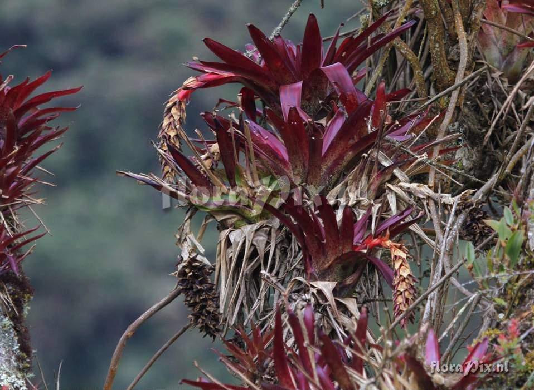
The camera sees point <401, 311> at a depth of 212 centimetres.
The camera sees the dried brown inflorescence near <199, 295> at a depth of 230 centimetres.
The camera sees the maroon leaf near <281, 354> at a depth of 207 centimetres.
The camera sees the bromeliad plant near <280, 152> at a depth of 245 centimetres.
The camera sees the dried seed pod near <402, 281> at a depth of 214 centimetres.
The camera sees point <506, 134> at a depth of 304 centimetres.
